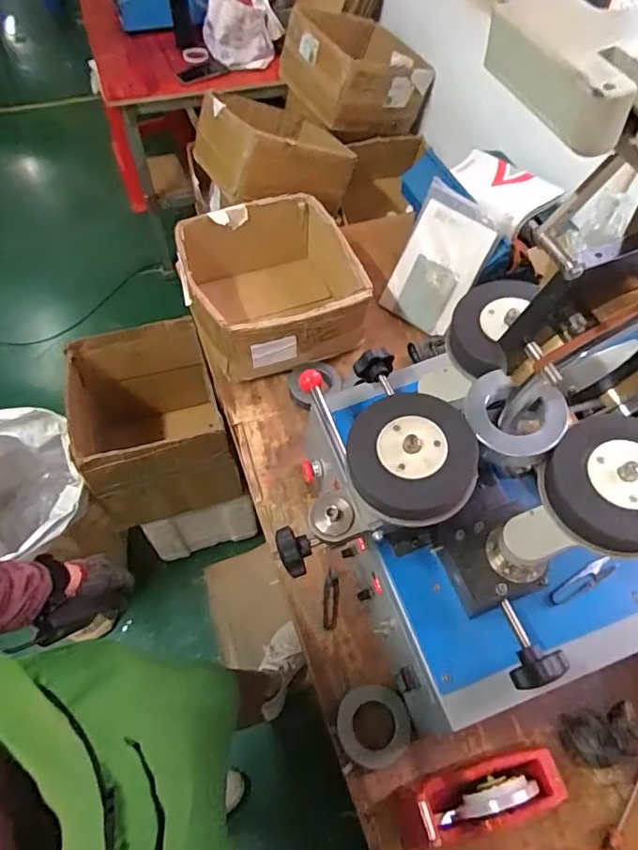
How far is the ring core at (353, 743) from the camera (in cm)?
75.1
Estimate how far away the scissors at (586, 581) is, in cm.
67.0
